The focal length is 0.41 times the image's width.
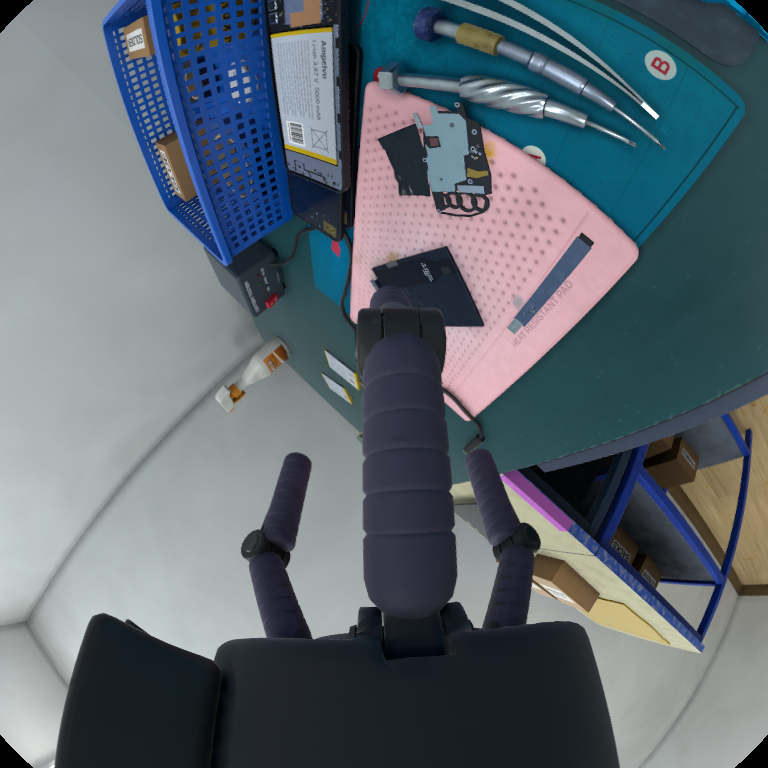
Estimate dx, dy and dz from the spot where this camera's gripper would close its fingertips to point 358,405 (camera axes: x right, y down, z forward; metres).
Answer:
(-0.057, 0.029, 0.540)

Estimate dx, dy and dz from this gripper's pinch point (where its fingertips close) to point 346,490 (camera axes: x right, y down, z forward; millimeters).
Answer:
(-110, 287, 729)

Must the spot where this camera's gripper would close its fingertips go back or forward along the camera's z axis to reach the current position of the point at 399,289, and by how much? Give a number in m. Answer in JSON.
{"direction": "back", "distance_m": 0.030}

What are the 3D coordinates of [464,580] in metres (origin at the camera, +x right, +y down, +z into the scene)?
(0.240, 0.585, 0.786)

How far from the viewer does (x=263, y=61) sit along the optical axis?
13.1 cm

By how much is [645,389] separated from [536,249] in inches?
4.48

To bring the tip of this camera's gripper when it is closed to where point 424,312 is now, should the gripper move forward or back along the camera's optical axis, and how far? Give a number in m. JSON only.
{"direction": "back", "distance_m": 0.074}

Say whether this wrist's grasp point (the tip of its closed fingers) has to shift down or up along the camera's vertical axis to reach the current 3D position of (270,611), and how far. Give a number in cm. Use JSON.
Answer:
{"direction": "down", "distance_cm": 5.2}

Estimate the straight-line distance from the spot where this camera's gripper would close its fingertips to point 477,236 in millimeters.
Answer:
125

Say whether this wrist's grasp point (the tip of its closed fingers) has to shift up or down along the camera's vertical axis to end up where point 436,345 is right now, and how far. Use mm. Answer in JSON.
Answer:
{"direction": "up", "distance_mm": 24}

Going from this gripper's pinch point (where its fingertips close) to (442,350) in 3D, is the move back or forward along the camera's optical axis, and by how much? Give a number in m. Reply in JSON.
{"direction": "back", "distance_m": 0.075}

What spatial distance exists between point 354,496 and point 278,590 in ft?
2.673

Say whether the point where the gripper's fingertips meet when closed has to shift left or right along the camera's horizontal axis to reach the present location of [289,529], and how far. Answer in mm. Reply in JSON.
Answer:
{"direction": "left", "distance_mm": 39}

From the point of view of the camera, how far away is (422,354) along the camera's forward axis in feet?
0.166

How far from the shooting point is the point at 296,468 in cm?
13.3

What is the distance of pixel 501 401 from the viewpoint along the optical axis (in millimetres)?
285

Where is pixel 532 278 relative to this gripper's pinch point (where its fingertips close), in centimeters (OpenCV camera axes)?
(8.4, -7.9, 3.2)

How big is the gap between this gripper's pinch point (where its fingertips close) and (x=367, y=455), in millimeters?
83

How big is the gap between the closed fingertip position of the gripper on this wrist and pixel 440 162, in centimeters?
14.4

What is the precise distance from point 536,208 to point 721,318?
112mm
